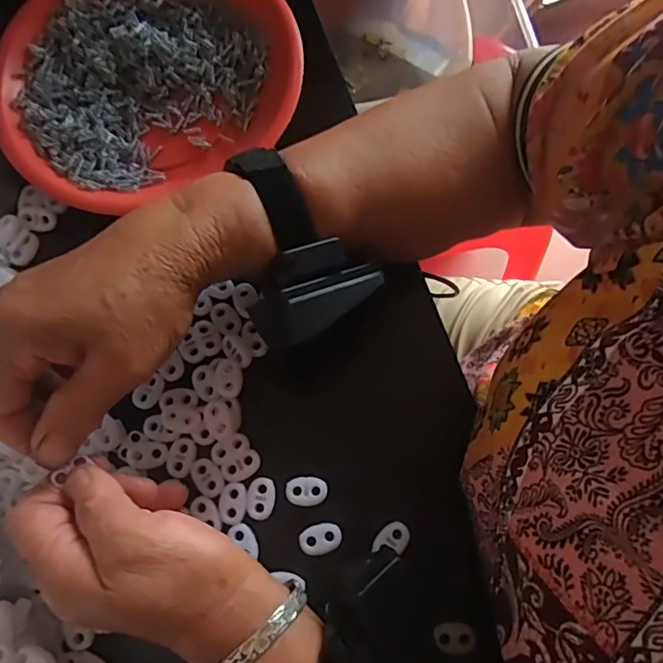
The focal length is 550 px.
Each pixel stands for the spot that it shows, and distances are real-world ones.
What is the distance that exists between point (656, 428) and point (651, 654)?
0.07 metres

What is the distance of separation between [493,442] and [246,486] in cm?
13.9

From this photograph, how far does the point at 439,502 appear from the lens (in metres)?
0.39

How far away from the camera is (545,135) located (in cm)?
26.9

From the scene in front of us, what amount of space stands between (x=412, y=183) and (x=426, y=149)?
0.02 meters

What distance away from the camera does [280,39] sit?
0.37 metres

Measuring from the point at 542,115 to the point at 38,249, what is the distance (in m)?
0.30

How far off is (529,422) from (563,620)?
0.240 ft

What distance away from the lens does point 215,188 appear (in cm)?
26.6

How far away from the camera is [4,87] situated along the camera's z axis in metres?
0.36

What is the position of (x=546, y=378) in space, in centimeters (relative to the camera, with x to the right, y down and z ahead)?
(8.5, 1.9, 21.8)

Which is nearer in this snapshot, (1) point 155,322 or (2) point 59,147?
(1) point 155,322

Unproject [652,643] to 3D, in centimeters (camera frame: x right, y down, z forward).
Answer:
(10.0, 9.7, 16.5)

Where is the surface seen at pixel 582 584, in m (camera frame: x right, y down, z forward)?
(0.089, 0.090, 0.190)

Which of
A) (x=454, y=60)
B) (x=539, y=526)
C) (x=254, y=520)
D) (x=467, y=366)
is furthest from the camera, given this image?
(x=454, y=60)

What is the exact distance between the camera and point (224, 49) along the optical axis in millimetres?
378

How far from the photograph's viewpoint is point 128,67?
37.3cm

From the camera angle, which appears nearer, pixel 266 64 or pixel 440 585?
pixel 440 585

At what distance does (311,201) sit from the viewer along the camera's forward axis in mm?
276

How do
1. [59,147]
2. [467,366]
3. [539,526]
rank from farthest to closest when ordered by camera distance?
[467,366] > [59,147] > [539,526]

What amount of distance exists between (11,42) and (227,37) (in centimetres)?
13.9

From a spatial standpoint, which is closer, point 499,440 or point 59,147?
point 499,440

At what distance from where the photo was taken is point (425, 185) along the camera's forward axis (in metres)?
0.29
